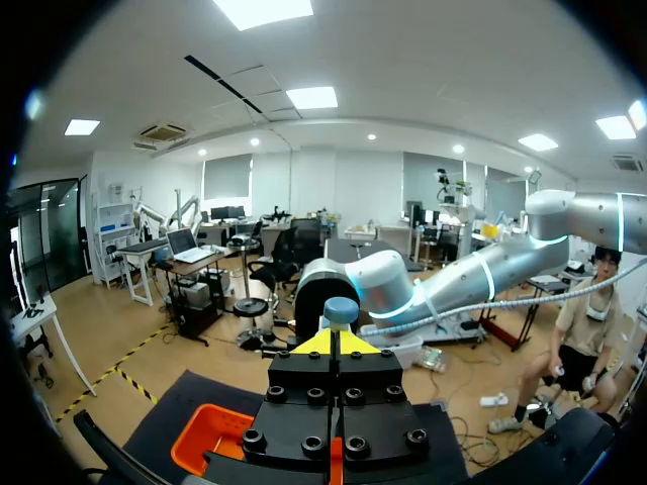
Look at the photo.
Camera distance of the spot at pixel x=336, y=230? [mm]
4884mm.
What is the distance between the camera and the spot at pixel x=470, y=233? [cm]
180.8cm.
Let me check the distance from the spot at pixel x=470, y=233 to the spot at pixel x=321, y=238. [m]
2.179m.
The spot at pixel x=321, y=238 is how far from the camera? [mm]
3357mm.
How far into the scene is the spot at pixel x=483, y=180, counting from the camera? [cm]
440.9cm.
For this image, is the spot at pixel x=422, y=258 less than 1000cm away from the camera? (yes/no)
Yes.
